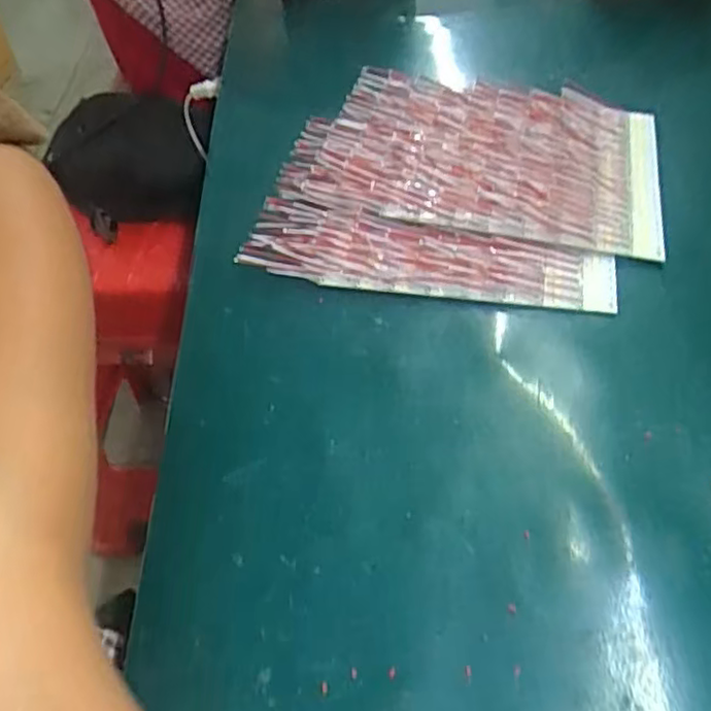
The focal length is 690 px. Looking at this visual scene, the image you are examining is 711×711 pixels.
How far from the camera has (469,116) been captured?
0.404 m

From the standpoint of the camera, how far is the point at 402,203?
0.356 metres

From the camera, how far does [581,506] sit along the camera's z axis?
248mm

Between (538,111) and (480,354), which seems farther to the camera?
(538,111)

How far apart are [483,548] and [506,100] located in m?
0.288

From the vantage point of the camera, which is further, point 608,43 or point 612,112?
point 608,43

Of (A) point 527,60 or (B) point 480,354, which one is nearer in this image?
(B) point 480,354

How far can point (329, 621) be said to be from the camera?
0.226 m

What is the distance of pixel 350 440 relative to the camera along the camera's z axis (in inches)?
10.85

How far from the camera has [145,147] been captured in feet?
2.529

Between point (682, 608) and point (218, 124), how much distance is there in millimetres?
386

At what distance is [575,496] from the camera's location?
0.250 m

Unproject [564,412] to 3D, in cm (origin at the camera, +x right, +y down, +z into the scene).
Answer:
(8.3, 2.3, 27.5)

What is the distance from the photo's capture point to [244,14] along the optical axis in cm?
58.5

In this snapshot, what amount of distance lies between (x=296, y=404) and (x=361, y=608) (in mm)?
92

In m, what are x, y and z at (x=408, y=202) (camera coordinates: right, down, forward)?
(0.027, -0.079, 0.355)

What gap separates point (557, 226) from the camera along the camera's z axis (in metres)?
0.344

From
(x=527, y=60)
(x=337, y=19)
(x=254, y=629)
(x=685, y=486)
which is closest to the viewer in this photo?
(x=254, y=629)

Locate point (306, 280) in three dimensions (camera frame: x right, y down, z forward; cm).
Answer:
(-2.4, -3.7, 34.1)

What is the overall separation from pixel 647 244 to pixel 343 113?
0.610ft

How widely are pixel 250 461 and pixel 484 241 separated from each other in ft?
0.519

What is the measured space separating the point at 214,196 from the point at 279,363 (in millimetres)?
137

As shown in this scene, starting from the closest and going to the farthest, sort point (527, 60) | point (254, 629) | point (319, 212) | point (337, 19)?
point (254, 629) → point (319, 212) → point (527, 60) → point (337, 19)
